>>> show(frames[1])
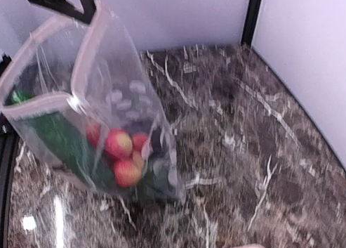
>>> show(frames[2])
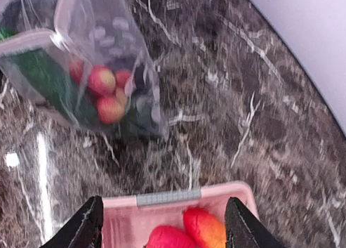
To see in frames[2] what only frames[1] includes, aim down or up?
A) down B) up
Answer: B)
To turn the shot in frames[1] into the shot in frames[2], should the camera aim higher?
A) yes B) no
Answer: B)
